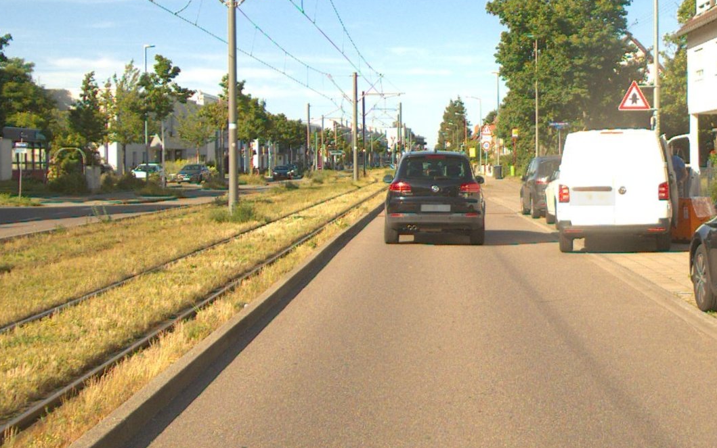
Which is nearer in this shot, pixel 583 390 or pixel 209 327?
pixel 583 390

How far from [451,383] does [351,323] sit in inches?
110

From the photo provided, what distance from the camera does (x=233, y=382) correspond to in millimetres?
7670

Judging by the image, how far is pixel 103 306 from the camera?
1169 centimetres

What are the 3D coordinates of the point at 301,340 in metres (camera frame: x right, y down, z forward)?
(-0.47, 0.93, 9.37)

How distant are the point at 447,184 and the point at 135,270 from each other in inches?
225

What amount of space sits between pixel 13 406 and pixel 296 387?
70.5 inches

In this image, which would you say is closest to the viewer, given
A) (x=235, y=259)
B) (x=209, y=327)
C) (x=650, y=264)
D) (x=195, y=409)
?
(x=195, y=409)

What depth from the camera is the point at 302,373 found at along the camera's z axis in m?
7.91

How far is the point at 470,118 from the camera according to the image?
69128 millimetres

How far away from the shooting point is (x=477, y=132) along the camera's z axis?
68.8m

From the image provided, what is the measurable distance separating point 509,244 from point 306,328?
1032cm

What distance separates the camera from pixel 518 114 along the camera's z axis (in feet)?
222

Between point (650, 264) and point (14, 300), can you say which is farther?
point (650, 264)

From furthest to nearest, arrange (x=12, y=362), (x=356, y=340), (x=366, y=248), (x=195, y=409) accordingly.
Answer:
(x=366, y=248) → (x=356, y=340) → (x=12, y=362) → (x=195, y=409)

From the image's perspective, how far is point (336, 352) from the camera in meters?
8.72

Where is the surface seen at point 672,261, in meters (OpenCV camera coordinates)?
(4.55, 0.53, 15.62)

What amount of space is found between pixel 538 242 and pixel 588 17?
4584 cm

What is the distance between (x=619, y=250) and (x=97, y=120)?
47.9 meters

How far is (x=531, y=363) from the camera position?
8.15 metres

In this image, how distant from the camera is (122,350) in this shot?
9434 mm

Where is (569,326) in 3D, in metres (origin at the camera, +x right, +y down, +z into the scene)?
(1.92, 0.89, 9.90)

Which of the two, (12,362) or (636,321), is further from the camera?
(636,321)
